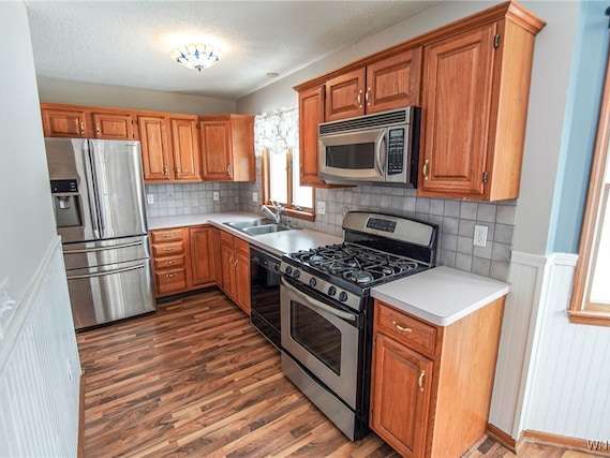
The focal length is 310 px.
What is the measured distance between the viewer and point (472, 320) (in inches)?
60.1

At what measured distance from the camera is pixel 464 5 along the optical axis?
1768mm

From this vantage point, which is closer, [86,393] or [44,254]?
[44,254]

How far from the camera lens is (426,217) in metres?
2.06

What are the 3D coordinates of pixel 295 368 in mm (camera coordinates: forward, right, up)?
(2230, -67, -989)

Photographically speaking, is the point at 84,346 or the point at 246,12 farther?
the point at 84,346

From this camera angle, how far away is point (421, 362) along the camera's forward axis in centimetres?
145

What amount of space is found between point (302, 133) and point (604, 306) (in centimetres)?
220

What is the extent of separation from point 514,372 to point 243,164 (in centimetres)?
342

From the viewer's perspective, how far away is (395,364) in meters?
1.58

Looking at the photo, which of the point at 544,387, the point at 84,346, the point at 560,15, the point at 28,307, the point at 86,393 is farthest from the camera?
the point at 84,346

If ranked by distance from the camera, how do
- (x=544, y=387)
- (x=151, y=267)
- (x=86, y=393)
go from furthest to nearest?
(x=151, y=267), (x=86, y=393), (x=544, y=387)

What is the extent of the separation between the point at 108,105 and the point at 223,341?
300 centimetres

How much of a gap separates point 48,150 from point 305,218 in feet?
7.65

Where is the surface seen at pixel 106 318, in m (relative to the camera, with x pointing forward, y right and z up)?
(3.14, -1.97, -0.89)

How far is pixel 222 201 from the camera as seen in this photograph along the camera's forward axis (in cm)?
454

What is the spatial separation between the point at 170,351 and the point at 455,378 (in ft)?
7.37

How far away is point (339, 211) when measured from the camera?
2804 mm

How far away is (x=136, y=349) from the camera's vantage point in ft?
9.03

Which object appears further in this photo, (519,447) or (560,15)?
(519,447)

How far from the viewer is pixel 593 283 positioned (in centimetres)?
162

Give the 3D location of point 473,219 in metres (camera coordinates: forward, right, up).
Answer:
(1.81, 0.98, 0.06)

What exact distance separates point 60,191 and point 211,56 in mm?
1783
